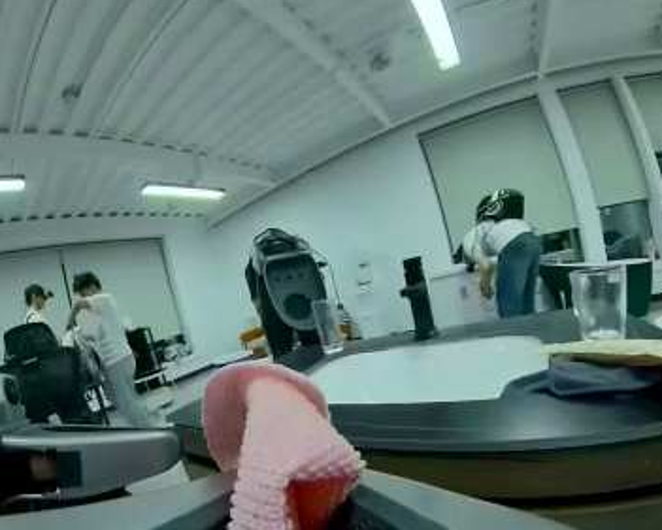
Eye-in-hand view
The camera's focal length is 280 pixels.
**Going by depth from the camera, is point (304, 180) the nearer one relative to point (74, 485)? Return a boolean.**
false

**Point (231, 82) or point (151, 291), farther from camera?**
point (151, 291)

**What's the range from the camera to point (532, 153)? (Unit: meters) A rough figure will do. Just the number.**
3.1

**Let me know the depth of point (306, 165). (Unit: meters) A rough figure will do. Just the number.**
4.2

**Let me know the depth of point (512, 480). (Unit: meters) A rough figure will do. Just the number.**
0.2

